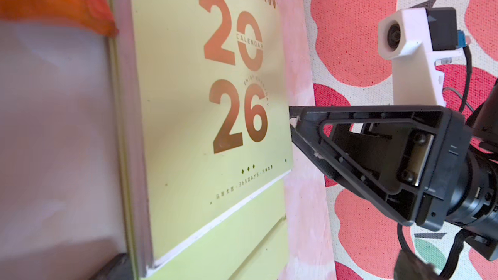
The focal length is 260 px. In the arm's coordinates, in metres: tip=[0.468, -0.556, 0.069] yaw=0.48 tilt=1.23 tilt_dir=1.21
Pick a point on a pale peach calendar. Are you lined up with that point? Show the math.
Pale peach calendar: at (198, 54)
Where the gripper would land if it went straight down: (192, 253)
Gap right in the image ≈ -0.006 m, ignoring height (the point only appears right of the landing spot because of the viewpoint)
Gap up in the image ≈ 0.080 m
Image right, in the arm's axes = (cos(yaw), sin(yaw)) = (cos(0.48), sin(0.48)) = (0.887, 0.462)
Image up, in the arm's axes = (-sin(yaw), cos(yaw)) = (-0.462, 0.887)
Move = gap right · image right + gap up · image up = -0.006 · (0.887, 0.462) + 0.080 · (-0.462, 0.887) = (-0.042, 0.068) m
New position = tip + move = (0.468, -0.556) + (-0.042, 0.068) = (0.426, -0.488) m
Length of the move = √((-0.042)² + 0.068²) = 0.080 m
Lined up (within 0.02 m)? 0.080 ≥ 0.02, so no
